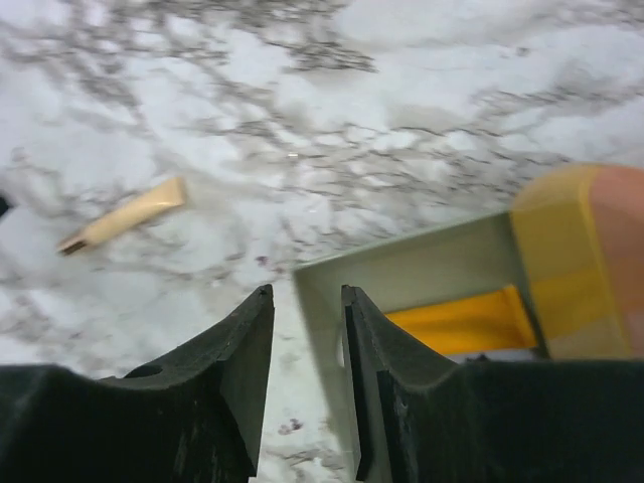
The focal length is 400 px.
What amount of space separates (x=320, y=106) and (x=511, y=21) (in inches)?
5.80

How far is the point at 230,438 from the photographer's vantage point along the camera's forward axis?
8.9cm

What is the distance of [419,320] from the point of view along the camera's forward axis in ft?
0.822

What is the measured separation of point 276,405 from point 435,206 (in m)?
0.203

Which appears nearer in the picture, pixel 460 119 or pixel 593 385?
pixel 593 385

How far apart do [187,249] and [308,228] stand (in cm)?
10.8

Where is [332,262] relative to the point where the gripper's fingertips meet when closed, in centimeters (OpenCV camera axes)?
(1.1, -0.6, 14.5)

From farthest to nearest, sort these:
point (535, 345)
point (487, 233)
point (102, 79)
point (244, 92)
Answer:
1. point (102, 79)
2. point (244, 92)
3. point (487, 233)
4. point (535, 345)

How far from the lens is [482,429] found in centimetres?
3.4

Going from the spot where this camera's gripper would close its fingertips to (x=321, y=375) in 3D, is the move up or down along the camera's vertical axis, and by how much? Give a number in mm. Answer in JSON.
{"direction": "down", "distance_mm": 85}

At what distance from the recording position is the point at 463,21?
11.08 inches

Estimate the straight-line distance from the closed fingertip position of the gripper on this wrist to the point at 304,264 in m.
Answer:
0.163

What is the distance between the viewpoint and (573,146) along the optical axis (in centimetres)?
26.9

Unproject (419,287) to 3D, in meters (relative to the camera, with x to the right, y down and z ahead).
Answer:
(0.063, 0.029, 0.266)

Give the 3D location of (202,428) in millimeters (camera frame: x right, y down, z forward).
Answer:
(-22, 33, 69)

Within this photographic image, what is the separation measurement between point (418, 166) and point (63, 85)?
32.8 centimetres

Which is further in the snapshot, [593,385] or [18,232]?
[18,232]

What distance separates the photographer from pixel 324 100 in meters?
0.305

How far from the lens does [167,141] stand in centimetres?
33.6

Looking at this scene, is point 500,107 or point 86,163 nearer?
point 500,107

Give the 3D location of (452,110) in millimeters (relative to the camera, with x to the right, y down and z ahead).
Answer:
(92, -98, 285)

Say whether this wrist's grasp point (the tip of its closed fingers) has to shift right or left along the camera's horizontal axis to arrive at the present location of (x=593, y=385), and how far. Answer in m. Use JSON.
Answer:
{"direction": "right", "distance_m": 0.028}

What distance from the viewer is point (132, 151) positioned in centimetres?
34.4

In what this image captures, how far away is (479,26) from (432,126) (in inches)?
3.02

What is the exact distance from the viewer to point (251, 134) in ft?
1.049

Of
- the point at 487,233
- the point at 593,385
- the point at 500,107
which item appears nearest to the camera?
the point at 593,385

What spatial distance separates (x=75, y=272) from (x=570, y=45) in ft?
1.446
